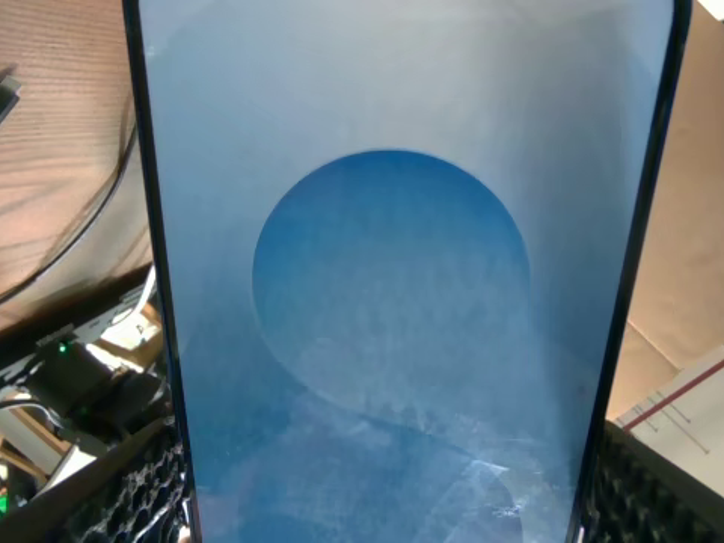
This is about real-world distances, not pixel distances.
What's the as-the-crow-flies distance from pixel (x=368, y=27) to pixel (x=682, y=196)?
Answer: approx. 88.4 centimeters
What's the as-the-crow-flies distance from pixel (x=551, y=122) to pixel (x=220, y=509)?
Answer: approx. 8.5 centimeters
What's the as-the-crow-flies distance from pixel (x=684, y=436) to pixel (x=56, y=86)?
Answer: approx. 297.4 centimeters
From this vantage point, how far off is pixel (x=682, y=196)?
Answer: approx. 76.9 centimeters
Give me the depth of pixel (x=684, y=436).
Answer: approx. 242.2 centimeters
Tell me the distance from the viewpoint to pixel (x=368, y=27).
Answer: approx. 6.2 centimeters
